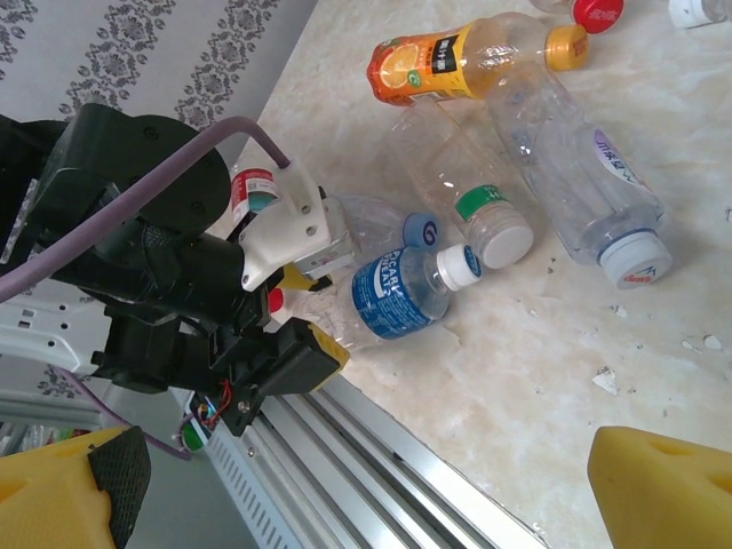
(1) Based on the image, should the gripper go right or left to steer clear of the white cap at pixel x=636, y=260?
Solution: Left
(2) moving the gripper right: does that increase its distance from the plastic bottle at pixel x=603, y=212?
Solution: Nope
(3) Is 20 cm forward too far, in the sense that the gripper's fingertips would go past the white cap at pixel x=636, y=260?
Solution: Yep
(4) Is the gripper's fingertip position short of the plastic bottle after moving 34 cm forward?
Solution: Nope
